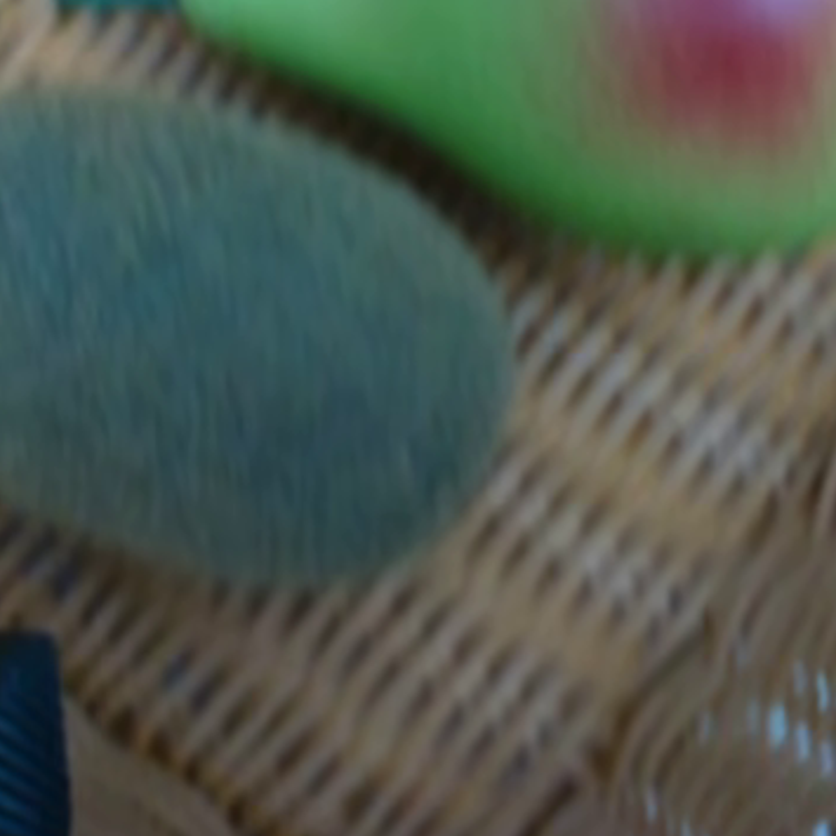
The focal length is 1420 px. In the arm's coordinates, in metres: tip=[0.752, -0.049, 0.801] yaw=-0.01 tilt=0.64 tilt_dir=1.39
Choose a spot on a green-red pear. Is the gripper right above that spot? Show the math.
Green-red pear: at (615, 10)
Spot straight below the gripper: (379, 665)
Offset right in the picture ≈ 0.019 m
Offset up in the picture ≈ 0.067 m
Picture right, in the arm's axes = (cos(yaw), sin(yaw)) = (cos(-0.01), sin(-0.01)) = (1.000, -0.010)
Picture up, in the arm's axes = (-sin(yaw), cos(yaw)) = (0.010, 1.000)
Move = offset right × picture right + offset up × picture up = 0.019 × (1.000, -0.010) + 0.067 × (0.010, 1.000) = (0.020, 0.067) m
Target = tip + move = (0.752, -0.049) + (0.020, 0.067) = (0.772, 0.018) m
Length of the move = √(0.020² + 0.067²) = 0.070 m
Lined up (within 0.02 m)? 0.070 ≥ 0.02, so no
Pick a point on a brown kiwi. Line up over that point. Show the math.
Brown kiwi: at (180, 363)
Spot straight below the gripper: (379, 665)
Offset right in the picture ≈ -0.025 m
Offset up in the picture ≈ 0.031 m
Picture right, in the arm's axes = (cos(yaw), sin(yaw)) = (cos(-0.01), sin(-0.01)) = (1.000, -0.010)
Picture up, in the arm's axes = (-sin(yaw), cos(yaw)) = (0.010, 1.000)
Move = offset right × picture right + offset up × picture up = -0.025 × (1.000, -0.010) + 0.031 × (0.010, 1.000) = (-0.025, 0.031) m
Target = tip + move = (0.752, -0.049) + (-0.025, 0.031) = (0.727, -0.018) m
Length of the move = √((-0.025)² + 0.031²) = 0.040 m
Already lined up (within 0.02 m)? 0.040 ≥ 0.02, so no
